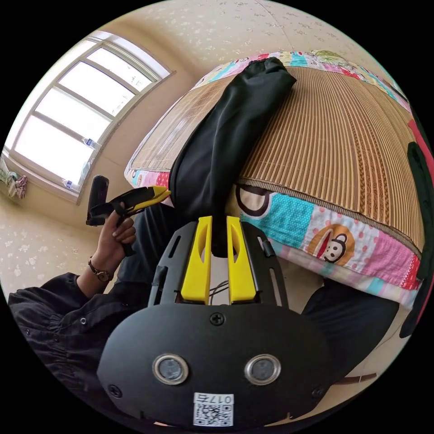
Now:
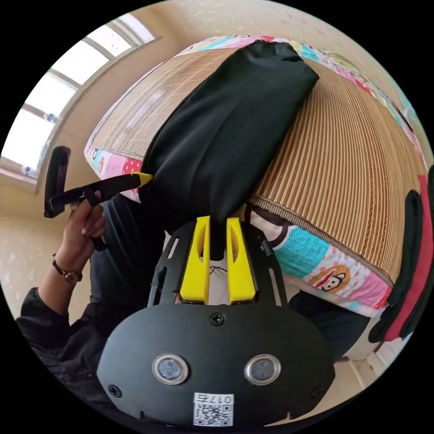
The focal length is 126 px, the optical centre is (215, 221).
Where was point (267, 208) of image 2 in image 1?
[250, 183]
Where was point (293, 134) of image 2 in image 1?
[271, 131]
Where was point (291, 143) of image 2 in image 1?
[269, 138]
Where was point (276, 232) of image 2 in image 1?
[260, 201]
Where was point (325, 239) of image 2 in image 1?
[307, 200]
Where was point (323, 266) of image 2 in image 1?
[314, 227]
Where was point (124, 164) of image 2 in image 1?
[157, 177]
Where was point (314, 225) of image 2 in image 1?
[293, 189]
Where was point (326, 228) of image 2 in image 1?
[307, 191]
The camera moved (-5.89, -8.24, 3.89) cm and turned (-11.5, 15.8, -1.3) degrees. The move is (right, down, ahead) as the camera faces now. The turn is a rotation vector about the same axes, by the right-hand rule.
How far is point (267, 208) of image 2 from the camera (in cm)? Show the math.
Match in image 1: (250, 183)
Lens distortion: small
Without the rotation = (250, 183) rotated by (11.5, -15.8, 1.3) degrees = (217, 156)
Shift in y = 156 − 208 = -52 px
Pixels from centre = 156 − 221 = -65 px
Depth = (focal length × move down − pixels from centre × move ahead) ÷ shift = (126 × (-8.24) − (-65) × 3.89) ÷ (-52) = (-1038.24 − (-252.85)) ÷ (-52) = -785.39 ÷ (-52) = 15.1 cm
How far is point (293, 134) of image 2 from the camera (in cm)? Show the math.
Match in image 1: (271, 131)
Lens distortion: too large to triangulate
Depth by eye ≈ 14.8 cm
